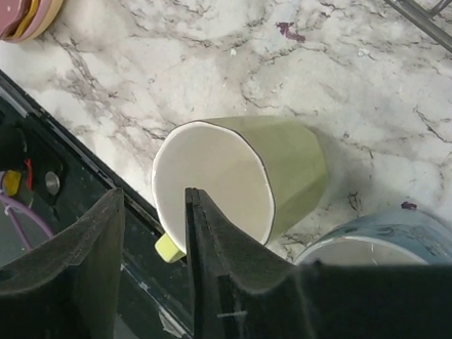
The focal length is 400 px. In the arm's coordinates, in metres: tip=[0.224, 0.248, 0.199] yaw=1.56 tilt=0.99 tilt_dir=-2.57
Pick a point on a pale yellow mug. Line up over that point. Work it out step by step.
Pale yellow mug: pixel (258, 157)
Going straight down, the gripper lands at: (310, 157)
Offset right in the picture ≈ 0.003 m
Offset up in the picture ≈ 0.008 m
Picture right, in the arm's axes = (cos(yaw), sin(yaw)) = (cos(1.56), sin(1.56)) = (0.011, 1.000)
Picture up, in the arm's axes = (-sin(yaw), cos(yaw)) = (-1.000, 0.011)
Move = offset right × picture right + offset up × picture up = 0.003 × (0.011, 1.000) + 0.008 × (-1.000, 0.011) = (-0.008, 0.003) m
Target = tip + move = (0.224, 0.248) + (-0.008, 0.003) = (0.216, 0.251) m
Length of the move = √((-0.008)² + 0.003²) = 0.009 m
Lined up before the move (within 0.02 m)? 0.009 < 0.02, so yes
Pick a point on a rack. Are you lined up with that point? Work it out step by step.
Rack: pixel (422, 16)
Going straight down, the gripper lands at: (310, 157)
Offset right in the picture ≈ 0.056 m
Offset up in the picture ≈ 0.086 m
Picture right, in the arm's axes = (cos(yaw), sin(yaw)) = (cos(1.56), sin(1.56)) = (0.011, 1.000)
Picture up, in the arm's axes = (-sin(yaw), cos(yaw)) = (-1.000, 0.011)
Move = offset right × picture right + offset up × picture up = 0.056 × (0.011, 1.000) + 0.086 × (-1.000, 0.011) = (-0.085, 0.057) m
Target = tip + move = (0.224, 0.248) + (-0.085, 0.057) = (0.139, 0.305) m
Length of the move = √((-0.085)² + 0.057²) = 0.102 m
Lined up (within 0.02 m)? 0.102 ≥ 0.02, so no
